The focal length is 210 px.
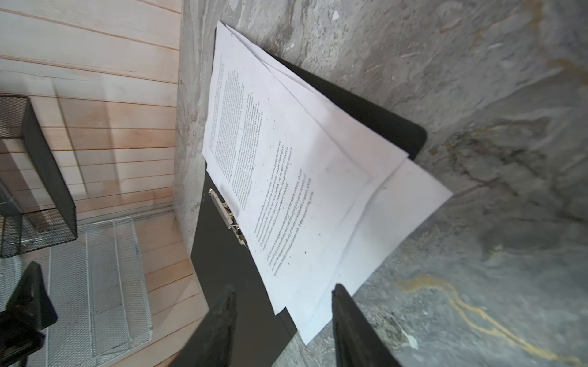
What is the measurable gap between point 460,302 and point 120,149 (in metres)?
0.738

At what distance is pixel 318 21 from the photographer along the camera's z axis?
6.19 inches

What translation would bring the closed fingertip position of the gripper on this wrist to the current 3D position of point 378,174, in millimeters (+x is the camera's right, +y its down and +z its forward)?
(66, -54, 42)

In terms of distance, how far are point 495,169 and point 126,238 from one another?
2.598 ft

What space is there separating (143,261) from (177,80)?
57.3 cm

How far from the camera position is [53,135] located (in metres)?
0.482

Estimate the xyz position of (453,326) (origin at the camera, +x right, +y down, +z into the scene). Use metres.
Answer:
(0.098, 0.078, 0.117)

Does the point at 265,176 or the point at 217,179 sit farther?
the point at 217,179

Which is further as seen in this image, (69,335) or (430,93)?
(69,335)

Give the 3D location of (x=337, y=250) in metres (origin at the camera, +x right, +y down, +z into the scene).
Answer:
(0.047, 0.055, 0.170)

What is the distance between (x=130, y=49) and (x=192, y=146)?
22.4 centimetres

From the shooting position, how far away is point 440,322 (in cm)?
12.1

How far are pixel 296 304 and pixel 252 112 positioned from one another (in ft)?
0.685

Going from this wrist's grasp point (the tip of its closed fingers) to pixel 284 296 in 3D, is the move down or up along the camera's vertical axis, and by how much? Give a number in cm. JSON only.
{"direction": "down", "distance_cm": 7.7}

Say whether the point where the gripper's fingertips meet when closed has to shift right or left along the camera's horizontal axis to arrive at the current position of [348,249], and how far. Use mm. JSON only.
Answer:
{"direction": "right", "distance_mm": 54}

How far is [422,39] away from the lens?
0.109 m

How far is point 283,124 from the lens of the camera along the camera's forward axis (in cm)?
20.1

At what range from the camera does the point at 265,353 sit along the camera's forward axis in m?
0.304

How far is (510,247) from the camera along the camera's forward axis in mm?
94

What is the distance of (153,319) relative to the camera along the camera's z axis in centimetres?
61.9

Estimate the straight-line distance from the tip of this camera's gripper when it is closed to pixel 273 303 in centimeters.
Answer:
19.5

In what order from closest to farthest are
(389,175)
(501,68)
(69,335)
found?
(501,68)
(389,175)
(69,335)

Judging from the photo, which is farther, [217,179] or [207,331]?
[217,179]

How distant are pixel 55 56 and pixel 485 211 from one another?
2.126 ft

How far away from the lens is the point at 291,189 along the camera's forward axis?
20.4 centimetres

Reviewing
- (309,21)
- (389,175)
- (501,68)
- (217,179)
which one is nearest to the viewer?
(501,68)

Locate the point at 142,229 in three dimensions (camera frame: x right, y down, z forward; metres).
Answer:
(-0.509, 0.170, 0.759)
